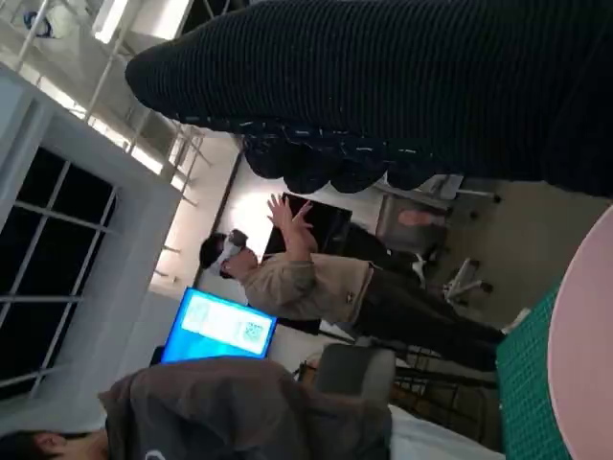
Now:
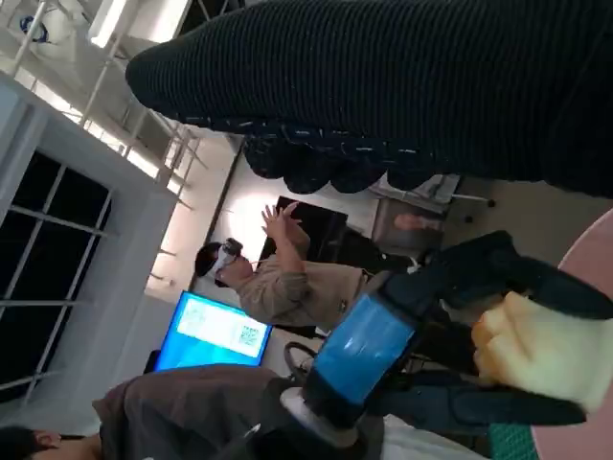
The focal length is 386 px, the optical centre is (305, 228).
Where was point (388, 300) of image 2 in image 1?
moved
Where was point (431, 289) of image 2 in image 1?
moved
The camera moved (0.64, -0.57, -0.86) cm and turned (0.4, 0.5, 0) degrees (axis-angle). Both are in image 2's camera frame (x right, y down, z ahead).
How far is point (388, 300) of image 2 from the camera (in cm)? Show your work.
Same point in image 1: it moved, so can't triangulate
Estimated depth: about 18.2 cm
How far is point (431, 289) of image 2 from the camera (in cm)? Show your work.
Same point in image 1: it moved, so can't triangulate
Estimated depth: about 17.9 cm
